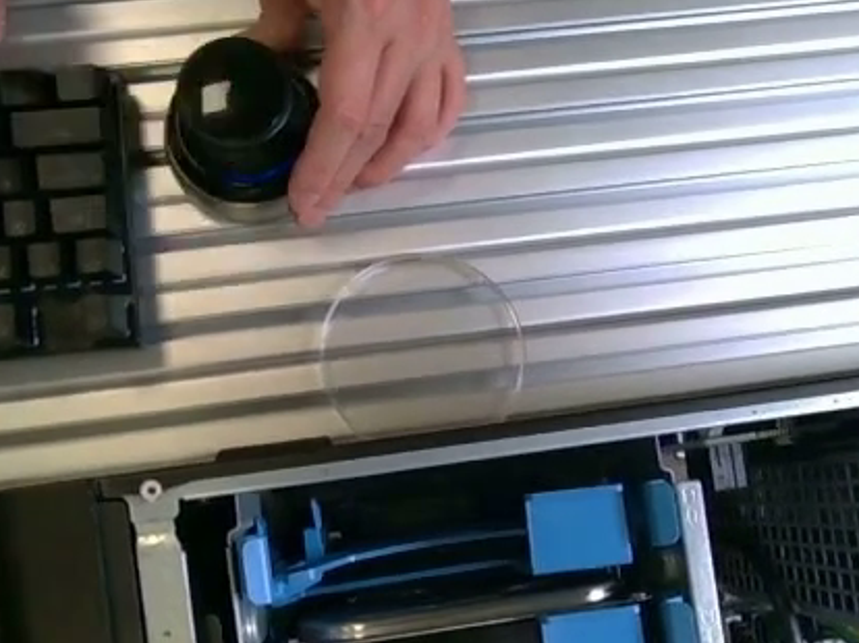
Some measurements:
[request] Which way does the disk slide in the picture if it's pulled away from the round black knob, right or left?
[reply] right
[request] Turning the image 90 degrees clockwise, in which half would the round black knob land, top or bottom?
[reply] top
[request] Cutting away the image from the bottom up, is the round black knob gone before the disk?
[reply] no
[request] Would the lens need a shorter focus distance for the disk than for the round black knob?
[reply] yes
